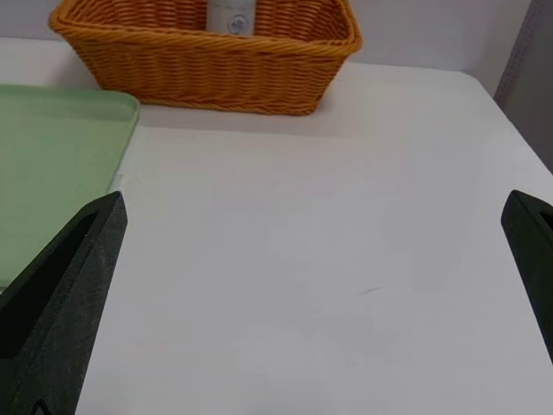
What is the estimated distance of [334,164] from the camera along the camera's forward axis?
1.503ft

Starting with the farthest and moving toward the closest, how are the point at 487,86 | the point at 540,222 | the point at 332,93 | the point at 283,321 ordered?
the point at 487,86 > the point at 332,93 > the point at 283,321 > the point at 540,222

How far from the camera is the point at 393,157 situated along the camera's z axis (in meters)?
0.47

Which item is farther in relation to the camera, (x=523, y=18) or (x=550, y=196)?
(x=523, y=18)

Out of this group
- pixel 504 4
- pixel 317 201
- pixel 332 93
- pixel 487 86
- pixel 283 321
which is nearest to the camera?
pixel 283 321

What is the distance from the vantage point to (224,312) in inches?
12.10

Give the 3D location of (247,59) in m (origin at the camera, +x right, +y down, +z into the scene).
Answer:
(-0.027, -0.136, 0.465)

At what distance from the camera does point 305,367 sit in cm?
28.1

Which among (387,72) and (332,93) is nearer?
(332,93)

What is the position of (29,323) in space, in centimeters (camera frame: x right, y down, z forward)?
(-4.2, 2.0, 8.2)

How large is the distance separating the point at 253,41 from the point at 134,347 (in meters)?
0.29

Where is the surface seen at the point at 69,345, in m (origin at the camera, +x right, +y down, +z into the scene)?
(-0.036, 0.024, 0.084)

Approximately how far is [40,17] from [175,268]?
459mm

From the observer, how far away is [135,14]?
0.60 metres

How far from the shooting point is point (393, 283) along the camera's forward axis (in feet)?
1.12

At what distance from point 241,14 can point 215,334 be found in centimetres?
33.6

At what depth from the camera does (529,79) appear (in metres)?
0.73

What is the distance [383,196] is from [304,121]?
13.8cm

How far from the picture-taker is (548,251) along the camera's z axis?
0.10m

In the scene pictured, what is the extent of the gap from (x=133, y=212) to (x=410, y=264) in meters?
0.21

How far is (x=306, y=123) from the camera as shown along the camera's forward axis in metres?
0.52

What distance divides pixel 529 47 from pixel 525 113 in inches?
4.16
